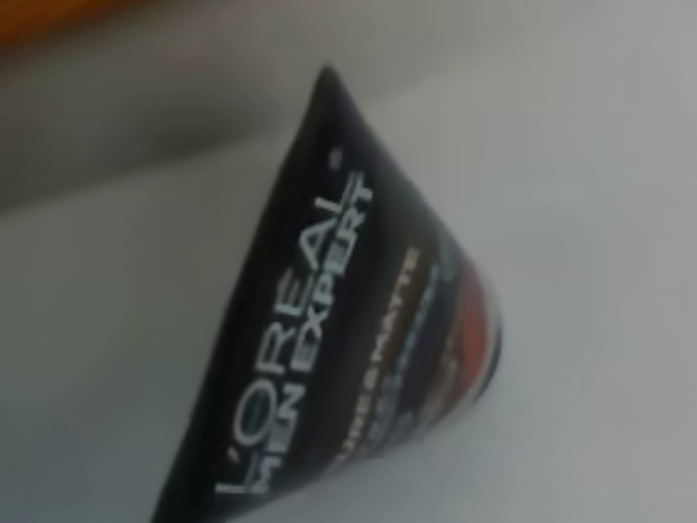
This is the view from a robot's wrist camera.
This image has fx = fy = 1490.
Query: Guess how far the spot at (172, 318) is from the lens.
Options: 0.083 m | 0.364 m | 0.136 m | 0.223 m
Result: 0.364 m
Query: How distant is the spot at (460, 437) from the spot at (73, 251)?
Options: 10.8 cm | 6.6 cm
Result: 10.8 cm
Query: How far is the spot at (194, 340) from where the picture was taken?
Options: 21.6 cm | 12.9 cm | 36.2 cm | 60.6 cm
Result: 36.2 cm
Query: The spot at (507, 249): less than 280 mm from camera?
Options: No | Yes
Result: No
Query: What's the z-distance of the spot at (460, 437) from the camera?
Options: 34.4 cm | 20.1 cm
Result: 34.4 cm
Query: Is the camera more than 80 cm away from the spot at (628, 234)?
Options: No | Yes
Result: No
